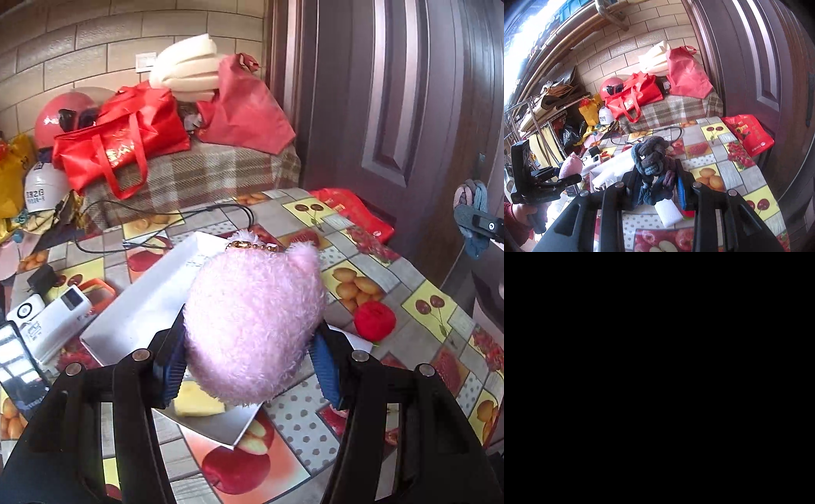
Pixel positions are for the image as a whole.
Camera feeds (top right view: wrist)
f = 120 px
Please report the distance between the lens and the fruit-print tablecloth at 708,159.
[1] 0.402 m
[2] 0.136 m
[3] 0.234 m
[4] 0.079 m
[1] 0.402 m
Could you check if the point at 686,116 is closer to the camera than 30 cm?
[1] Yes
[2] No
[2] No
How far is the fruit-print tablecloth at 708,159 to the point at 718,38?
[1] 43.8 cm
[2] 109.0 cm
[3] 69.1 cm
[3] 69.1 cm
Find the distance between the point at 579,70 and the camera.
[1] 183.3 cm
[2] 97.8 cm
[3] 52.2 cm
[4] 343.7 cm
[2] 97.8 cm
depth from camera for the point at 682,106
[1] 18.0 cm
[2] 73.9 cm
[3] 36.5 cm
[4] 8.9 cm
[2] 73.9 cm
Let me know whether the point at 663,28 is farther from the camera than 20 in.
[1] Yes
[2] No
[1] Yes
